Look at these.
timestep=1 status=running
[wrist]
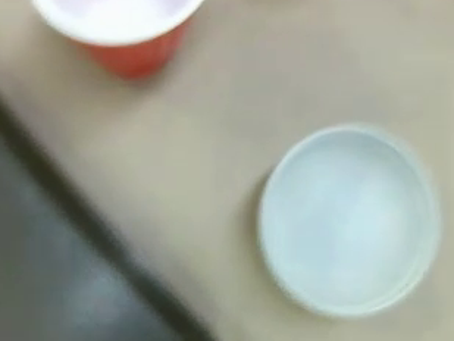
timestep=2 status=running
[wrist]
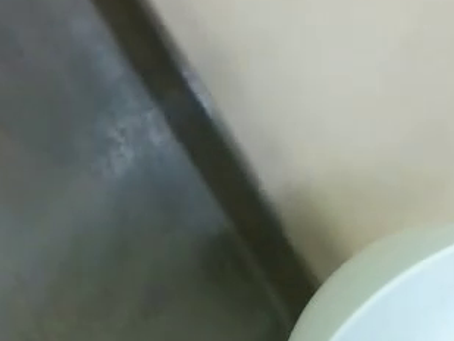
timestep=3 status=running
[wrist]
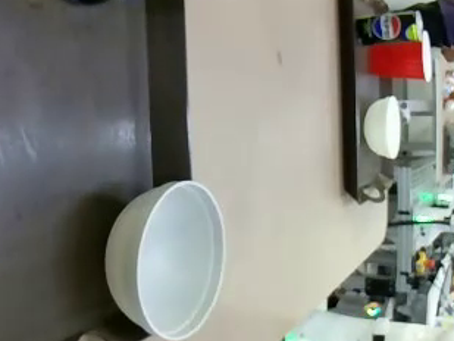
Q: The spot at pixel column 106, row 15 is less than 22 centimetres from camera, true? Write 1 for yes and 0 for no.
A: 0
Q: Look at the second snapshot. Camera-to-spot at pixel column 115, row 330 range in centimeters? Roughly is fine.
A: Along the camera's viewing axis, the spot at pixel column 115, row 330 is 23 centimetres out.
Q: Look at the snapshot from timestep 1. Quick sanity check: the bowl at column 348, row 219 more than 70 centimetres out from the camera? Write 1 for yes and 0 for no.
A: 0
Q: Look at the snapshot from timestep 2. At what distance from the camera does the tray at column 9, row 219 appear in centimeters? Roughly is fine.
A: The camera depth at the tray at column 9, row 219 is 22 centimetres.
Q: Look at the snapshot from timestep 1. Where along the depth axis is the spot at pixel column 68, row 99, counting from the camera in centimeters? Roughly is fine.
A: Along the camera's viewing axis, the spot at pixel column 68, row 99 is 34 centimetres out.
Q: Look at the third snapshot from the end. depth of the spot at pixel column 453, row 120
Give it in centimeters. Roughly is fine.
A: The spot at pixel column 453, row 120 sits 38 centimetres from the camera.
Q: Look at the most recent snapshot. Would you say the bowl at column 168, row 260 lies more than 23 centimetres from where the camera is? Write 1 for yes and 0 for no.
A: 1
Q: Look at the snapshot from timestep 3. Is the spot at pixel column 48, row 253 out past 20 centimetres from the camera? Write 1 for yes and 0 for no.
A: 1
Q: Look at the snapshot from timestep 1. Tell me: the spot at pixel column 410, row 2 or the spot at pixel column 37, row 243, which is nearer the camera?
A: Measured from the camera, the closer of the spot at pixel column 410, row 2 and the spot at pixel column 37, row 243 is the spot at pixel column 37, row 243.
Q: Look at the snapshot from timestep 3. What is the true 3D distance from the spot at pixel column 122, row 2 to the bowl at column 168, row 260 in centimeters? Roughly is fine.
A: The estimated distance from the bowl at column 168, row 260 to the spot at pixel column 122, row 2 is 20 centimetres.
